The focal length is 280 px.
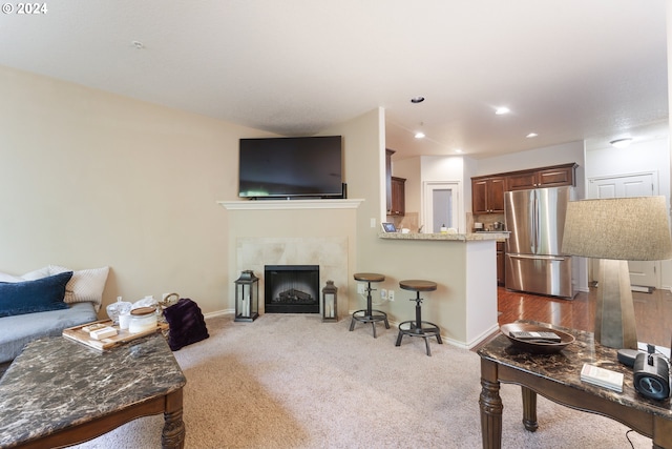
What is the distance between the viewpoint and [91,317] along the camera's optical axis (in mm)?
2242

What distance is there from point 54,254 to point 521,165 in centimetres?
713

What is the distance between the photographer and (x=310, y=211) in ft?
12.4

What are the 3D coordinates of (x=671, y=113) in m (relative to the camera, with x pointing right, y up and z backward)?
(1.66, 0.55, -1.38)

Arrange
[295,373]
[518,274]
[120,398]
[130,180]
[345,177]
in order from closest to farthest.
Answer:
[120,398]
[295,373]
[130,180]
[345,177]
[518,274]

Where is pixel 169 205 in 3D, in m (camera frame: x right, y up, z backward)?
(-2.02, 0.23, -3.36)

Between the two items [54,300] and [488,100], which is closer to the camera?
[54,300]

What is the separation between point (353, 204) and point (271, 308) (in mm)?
1779

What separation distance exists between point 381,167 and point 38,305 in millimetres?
3503

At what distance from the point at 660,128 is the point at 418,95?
404cm

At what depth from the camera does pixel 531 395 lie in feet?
5.03

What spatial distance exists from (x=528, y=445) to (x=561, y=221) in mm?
4158

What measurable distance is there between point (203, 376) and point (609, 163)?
22.5 feet

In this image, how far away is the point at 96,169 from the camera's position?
2.91 metres

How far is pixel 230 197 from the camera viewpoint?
12.7 ft

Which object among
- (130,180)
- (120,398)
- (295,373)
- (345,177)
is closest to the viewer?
(120,398)

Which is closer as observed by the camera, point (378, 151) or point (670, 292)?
point (378, 151)

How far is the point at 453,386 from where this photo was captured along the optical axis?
6.47 feet

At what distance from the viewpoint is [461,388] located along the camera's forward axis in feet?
6.39

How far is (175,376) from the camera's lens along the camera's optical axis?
1283 millimetres

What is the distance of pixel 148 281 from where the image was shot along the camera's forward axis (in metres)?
3.19

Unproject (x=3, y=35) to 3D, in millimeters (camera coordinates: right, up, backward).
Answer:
(-2520, 1433, -2102)
